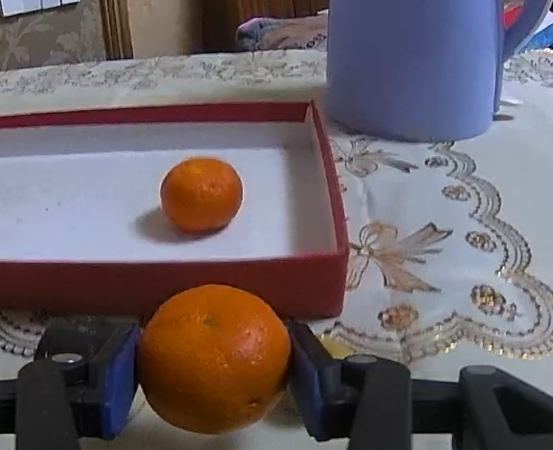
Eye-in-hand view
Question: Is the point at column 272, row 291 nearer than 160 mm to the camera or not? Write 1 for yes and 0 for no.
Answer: 0

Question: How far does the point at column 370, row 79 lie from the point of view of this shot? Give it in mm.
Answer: 414 mm

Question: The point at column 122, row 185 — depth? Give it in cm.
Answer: 35 cm

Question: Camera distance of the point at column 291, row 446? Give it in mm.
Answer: 179 mm

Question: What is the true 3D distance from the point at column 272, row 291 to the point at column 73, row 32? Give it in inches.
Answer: 40 in

